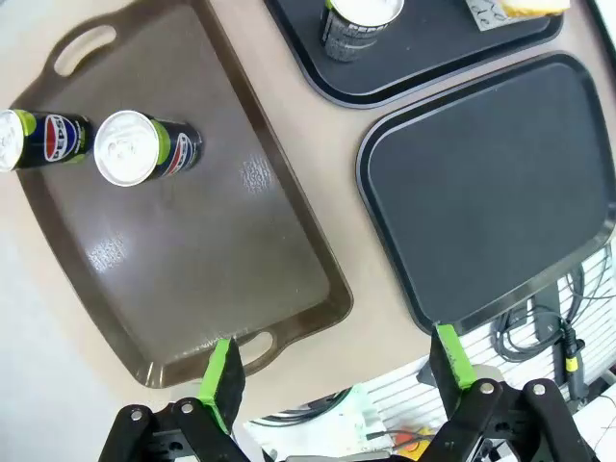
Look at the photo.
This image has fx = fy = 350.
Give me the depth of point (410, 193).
34.7 centimeters or so.
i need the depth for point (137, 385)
Around 39.3 centimeters.
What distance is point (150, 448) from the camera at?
9.7 centimeters or so.
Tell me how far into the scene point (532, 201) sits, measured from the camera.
Approximately 37.0 centimeters.
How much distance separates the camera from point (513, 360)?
I'd say 53.5 centimeters.
